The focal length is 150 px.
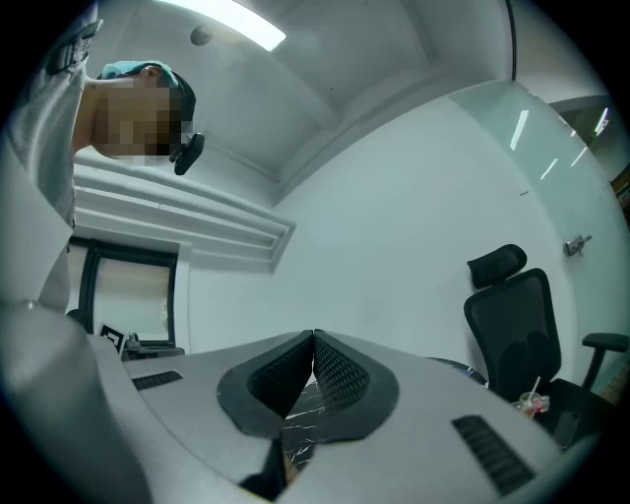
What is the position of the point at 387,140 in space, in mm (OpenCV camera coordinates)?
(636, -1021, 1045)

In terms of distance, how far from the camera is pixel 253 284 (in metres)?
1.54

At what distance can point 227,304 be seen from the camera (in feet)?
4.15

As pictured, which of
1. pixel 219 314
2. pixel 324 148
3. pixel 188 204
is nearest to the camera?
pixel 188 204

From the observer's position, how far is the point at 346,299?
1096 millimetres

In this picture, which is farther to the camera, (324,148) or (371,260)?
(324,148)

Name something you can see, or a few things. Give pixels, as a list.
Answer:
- black chair (517, 324)

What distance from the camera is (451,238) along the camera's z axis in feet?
2.31

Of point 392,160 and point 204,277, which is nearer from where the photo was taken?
point 392,160

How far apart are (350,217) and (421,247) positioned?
59.1 cm

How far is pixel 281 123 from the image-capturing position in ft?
5.15

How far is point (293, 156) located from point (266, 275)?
184.9 cm

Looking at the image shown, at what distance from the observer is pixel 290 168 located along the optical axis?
206.6 centimetres

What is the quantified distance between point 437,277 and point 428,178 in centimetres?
66.8

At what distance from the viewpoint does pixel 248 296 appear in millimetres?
1456

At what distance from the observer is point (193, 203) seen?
97.7 cm

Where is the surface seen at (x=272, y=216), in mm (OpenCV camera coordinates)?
(-419, -383, 1383)

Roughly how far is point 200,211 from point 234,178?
873 millimetres
